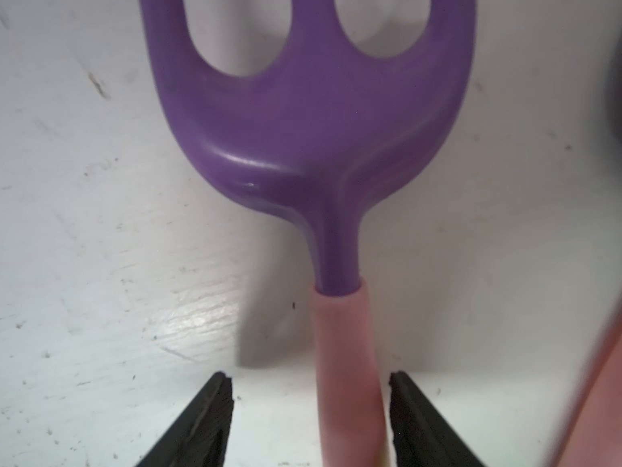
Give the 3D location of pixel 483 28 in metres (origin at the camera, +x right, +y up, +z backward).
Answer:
(0.049, 0.054, -0.078)

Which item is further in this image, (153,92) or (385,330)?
(385,330)

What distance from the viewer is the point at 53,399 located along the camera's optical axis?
10.8cm

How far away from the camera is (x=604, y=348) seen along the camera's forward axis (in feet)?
0.343

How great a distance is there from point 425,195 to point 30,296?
5.63 inches

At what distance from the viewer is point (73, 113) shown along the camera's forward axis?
0.264 ft

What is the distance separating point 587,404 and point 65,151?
0.207 metres

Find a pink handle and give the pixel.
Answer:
[344,354]

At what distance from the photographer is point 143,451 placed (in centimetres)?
11.6

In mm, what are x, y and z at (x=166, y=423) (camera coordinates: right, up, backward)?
(-61, -74, -112)

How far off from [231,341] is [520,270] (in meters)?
0.107

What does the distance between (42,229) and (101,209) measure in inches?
0.88

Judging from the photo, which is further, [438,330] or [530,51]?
[438,330]

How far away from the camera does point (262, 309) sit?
10.0cm

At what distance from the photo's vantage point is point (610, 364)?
105 millimetres

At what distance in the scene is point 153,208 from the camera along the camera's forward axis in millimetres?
88

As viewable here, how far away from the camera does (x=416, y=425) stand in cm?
7.1
